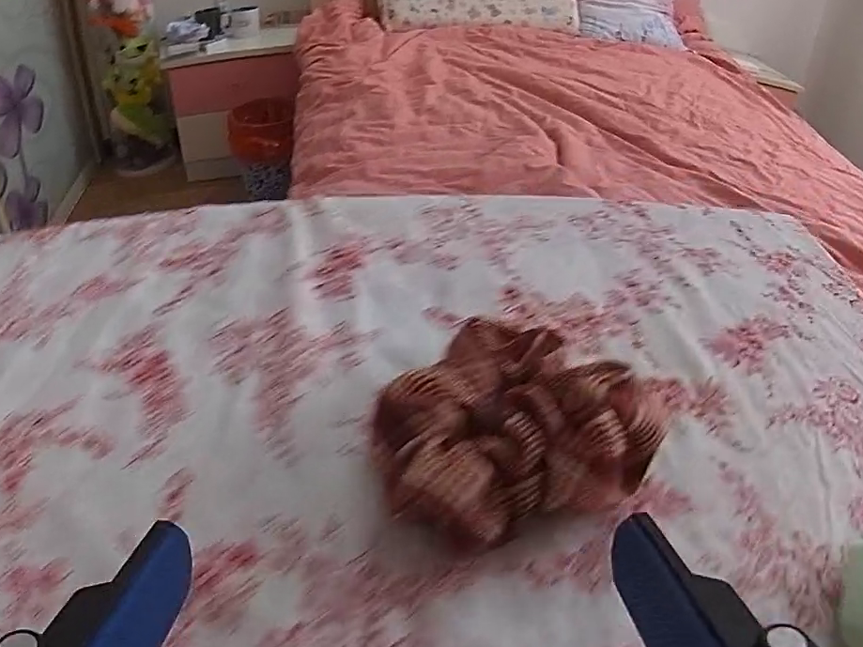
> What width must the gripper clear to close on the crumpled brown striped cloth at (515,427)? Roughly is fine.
0.08 m
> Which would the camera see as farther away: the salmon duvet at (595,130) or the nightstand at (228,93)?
The nightstand
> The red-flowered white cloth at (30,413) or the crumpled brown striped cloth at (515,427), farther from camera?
The red-flowered white cloth
